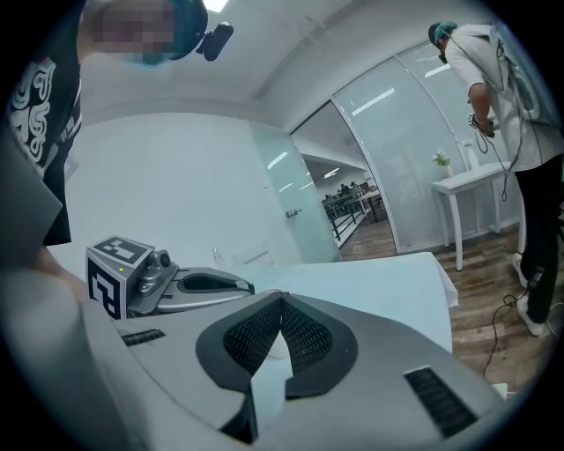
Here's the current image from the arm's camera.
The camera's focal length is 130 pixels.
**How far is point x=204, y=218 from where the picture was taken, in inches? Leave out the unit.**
38.5

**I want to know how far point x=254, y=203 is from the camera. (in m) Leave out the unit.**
1.283

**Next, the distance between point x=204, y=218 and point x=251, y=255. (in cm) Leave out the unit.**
49.5

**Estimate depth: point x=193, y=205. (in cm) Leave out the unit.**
94.5

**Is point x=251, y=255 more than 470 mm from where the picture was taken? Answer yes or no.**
yes

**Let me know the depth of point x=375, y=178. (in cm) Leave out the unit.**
132.6

